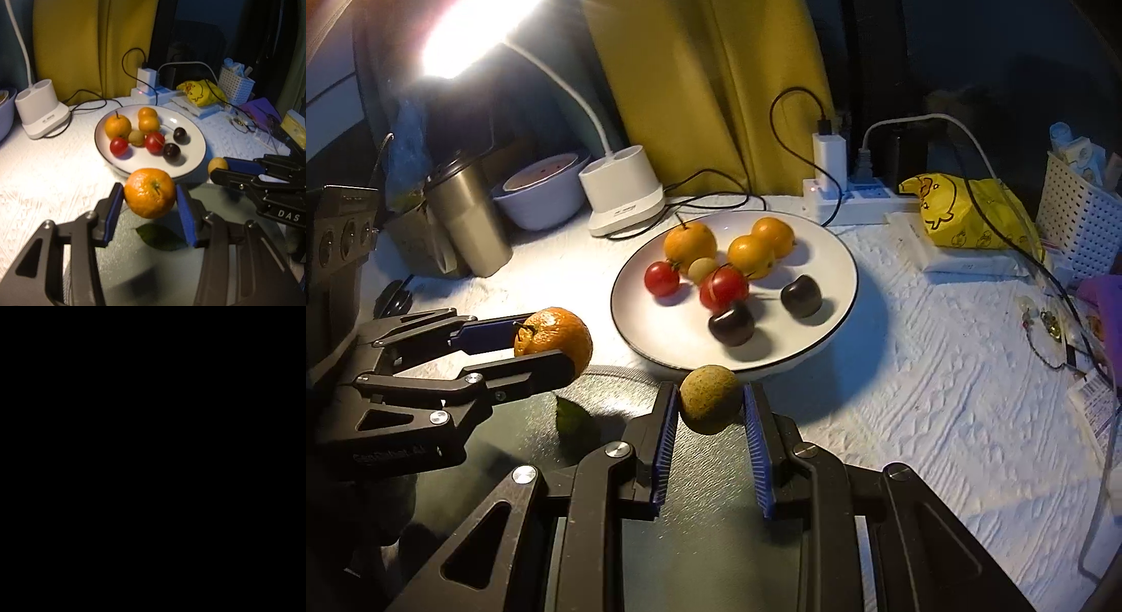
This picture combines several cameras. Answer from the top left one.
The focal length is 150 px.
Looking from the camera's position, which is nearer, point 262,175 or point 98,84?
point 262,175

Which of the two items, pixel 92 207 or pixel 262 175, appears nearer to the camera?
pixel 92 207

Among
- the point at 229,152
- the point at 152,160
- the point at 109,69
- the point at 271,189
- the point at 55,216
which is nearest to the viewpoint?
the point at 271,189

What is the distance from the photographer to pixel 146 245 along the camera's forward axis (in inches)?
5.30

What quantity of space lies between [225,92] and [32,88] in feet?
1.76

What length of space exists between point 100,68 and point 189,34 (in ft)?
1.13

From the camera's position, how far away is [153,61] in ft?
1.23

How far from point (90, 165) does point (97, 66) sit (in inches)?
8.67

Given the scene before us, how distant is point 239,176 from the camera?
0.421 feet

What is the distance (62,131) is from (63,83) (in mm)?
123

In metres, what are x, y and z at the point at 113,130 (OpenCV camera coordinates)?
(-0.059, -0.034, 0.214)

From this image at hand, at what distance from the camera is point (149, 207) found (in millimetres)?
101

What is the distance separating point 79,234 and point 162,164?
169 millimetres

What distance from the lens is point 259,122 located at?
1.103 feet

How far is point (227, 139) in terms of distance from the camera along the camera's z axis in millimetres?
303

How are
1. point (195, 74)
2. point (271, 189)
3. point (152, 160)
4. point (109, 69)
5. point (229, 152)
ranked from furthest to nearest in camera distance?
point (195, 74), point (109, 69), point (229, 152), point (152, 160), point (271, 189)

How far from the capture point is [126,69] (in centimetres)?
31.0

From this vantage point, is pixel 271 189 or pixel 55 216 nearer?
pixel 271 189

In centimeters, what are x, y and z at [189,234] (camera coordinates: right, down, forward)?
(2.2, 4.7, 7.4)

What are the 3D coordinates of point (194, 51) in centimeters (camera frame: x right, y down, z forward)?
(16.1, -38.0, 44.8)

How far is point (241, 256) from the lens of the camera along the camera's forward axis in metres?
0.05

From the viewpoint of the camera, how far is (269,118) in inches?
14.07

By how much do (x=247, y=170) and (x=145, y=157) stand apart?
0.474 ft
